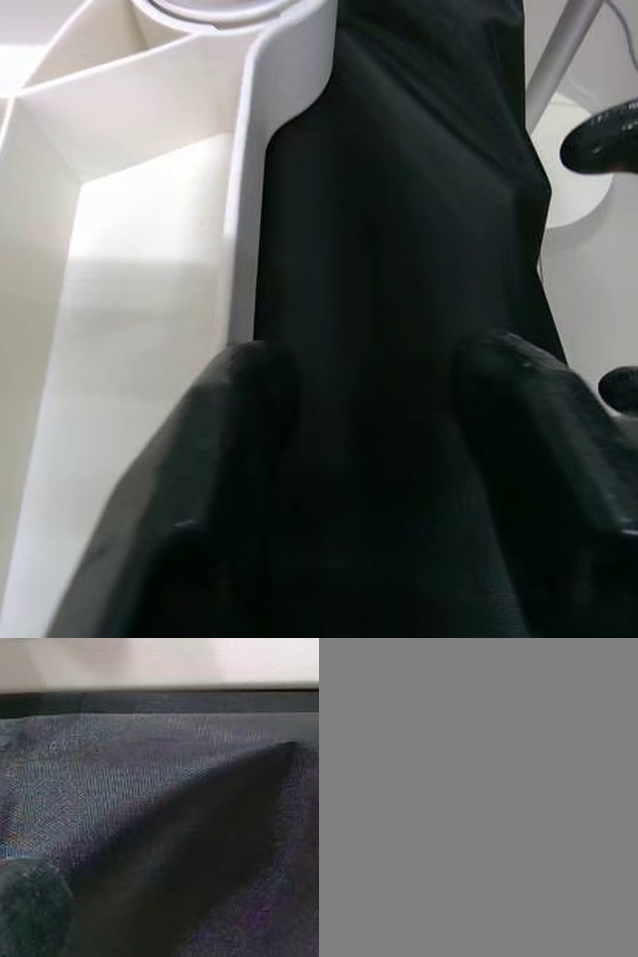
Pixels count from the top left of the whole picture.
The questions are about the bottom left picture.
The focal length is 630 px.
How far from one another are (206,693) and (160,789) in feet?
0.201

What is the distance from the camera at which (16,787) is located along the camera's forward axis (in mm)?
135

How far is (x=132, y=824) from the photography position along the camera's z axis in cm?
12.4

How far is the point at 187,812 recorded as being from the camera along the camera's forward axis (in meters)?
0.126

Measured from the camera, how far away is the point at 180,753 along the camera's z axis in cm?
13.1

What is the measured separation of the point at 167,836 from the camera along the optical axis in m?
0.126

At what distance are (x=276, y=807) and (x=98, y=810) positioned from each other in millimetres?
36

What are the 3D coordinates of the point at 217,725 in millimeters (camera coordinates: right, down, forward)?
(13, -16, 140)

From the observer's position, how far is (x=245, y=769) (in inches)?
4.95

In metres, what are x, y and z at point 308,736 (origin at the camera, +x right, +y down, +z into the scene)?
(0.031, -0.013, 0.130)

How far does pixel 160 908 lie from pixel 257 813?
2.8cm

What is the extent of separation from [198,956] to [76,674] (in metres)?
0.088

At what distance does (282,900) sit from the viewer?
0.416 ft

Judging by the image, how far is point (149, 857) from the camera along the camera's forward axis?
0.415ft

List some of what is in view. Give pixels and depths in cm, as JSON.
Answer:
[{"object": "black cloth", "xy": [211, 892], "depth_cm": 13.0}]
